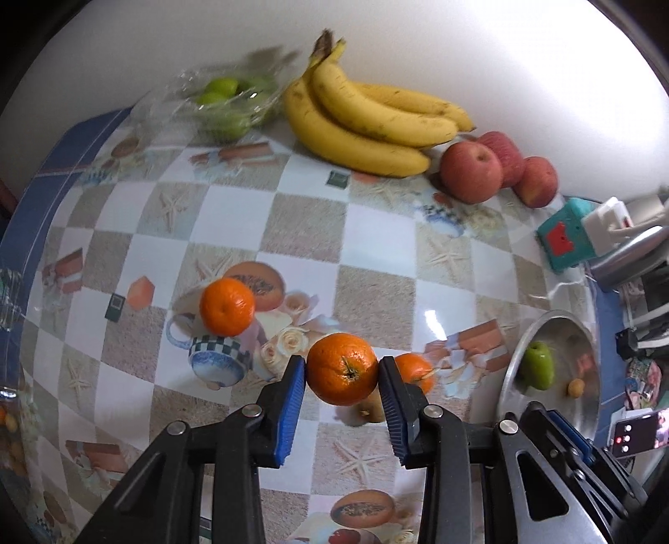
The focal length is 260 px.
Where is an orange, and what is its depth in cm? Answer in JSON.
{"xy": [342, 365], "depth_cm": 11.2}
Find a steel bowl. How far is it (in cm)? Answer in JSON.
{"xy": [558, 329], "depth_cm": 21.4}
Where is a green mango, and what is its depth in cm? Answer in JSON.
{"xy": [537, 367], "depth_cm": 18.4}
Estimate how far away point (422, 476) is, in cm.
16.7
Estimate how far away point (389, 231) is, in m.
0.225
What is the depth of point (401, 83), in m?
0.242
